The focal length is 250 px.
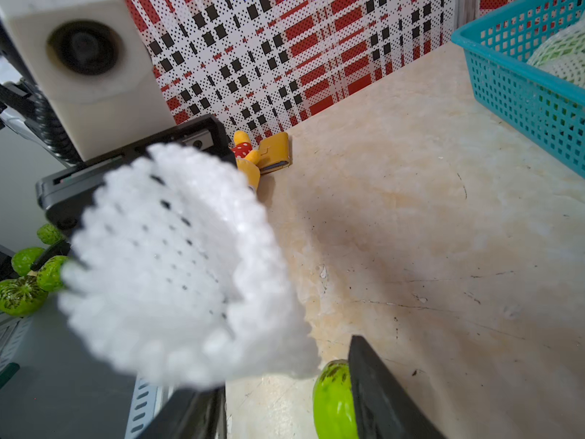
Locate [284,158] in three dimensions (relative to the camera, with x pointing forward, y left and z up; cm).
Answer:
(52.4, 1.8, 12.1)

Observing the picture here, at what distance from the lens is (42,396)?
1.247ft

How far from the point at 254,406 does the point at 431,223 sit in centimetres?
29.4

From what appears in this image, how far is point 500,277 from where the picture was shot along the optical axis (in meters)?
0.262

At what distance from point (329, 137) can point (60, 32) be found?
51.0 cm

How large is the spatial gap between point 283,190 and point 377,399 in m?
0.426

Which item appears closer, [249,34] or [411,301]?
[411,301]

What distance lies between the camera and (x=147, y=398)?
0.314m

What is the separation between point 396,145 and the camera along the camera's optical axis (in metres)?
0.443

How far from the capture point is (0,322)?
0.554 m

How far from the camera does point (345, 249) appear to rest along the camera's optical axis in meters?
0.350

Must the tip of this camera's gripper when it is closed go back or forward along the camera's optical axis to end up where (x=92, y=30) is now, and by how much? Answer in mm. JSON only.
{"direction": "back", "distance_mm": 22}

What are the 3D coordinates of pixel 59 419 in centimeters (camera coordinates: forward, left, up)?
(34.2, 33.7, -26.9)

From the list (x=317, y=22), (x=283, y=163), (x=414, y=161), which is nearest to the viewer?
(x=414, y=161)

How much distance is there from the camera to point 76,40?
0.073 meters

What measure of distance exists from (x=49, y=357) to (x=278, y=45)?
2.471 feet

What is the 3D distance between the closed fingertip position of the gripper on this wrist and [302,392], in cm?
20.4

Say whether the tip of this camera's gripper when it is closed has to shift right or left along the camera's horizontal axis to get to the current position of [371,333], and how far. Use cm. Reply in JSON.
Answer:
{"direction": "right", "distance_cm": 8.9}

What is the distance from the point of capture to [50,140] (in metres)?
0.114

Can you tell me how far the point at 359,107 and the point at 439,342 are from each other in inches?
18.82

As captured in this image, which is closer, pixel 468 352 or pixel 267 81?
pixel 468 352

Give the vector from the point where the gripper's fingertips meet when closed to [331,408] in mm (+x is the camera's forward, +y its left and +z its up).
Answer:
(92, -33, -83)

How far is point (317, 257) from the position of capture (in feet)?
1.171

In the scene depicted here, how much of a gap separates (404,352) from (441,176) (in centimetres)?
24.0

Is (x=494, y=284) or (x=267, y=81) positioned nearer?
(x=494, y=284)

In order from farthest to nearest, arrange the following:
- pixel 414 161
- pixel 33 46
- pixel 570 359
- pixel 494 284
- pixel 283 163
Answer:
pixel 283 163
pixel 414 161
pixel 494 284
pixel 570 359
pixel 33 46

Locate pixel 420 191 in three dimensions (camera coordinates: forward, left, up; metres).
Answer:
(0.363, -0.184, 0.038)
